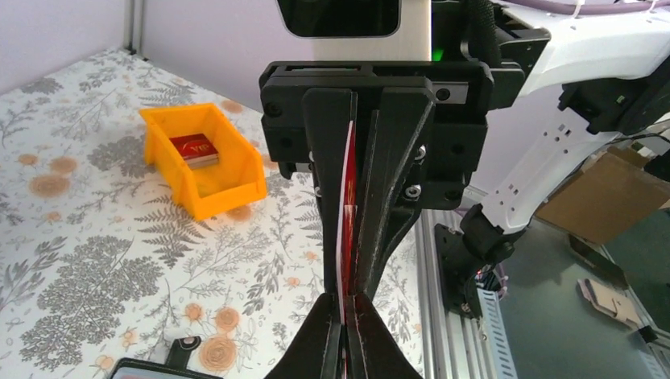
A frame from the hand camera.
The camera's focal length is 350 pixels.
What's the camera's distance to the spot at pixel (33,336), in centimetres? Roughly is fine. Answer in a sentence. The depth is 33 centimetres.
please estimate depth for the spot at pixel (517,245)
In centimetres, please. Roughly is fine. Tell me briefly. 79 centimetres, roughly.
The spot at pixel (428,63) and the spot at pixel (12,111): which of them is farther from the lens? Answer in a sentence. I'd go with the spot at pixel (12,111).
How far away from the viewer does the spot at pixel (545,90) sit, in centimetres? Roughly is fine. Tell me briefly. Close to 74 centimetres.
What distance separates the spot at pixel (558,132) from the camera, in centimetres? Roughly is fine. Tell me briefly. 43 centimetres.
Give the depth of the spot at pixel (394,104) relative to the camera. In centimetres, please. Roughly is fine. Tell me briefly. Approximately 13 centimetres.
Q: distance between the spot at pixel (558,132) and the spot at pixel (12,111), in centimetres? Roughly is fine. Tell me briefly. Roughly 75 centimetres in a straight line.
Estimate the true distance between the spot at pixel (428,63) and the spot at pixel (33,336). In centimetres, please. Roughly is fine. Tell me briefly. Somewhere around 42 centimetres.
